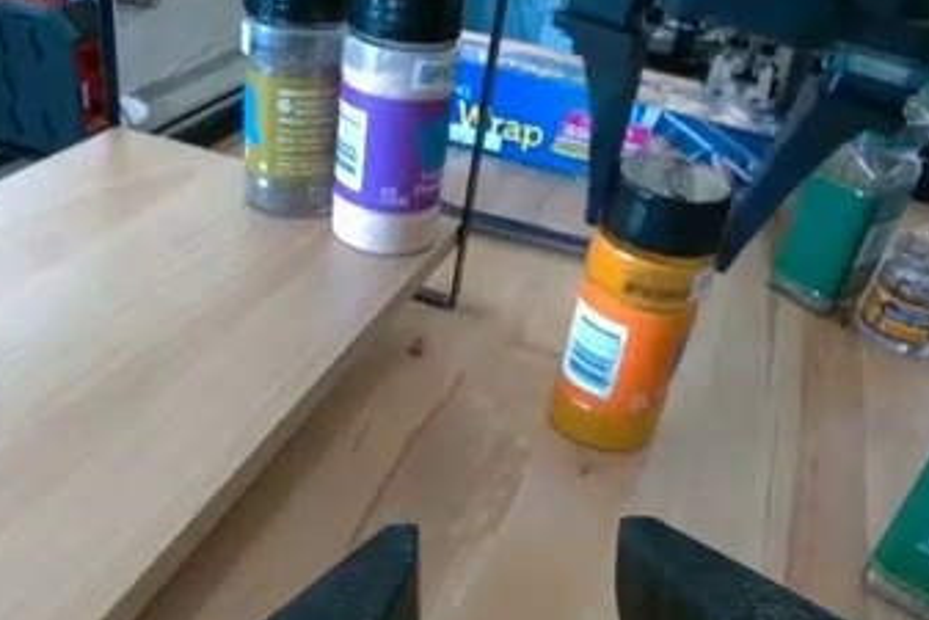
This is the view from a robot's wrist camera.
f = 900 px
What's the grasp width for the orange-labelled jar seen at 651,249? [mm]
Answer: 42 mm.
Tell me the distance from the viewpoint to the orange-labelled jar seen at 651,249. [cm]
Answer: 30.9 cm.
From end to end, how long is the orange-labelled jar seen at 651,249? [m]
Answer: 0.115 m.
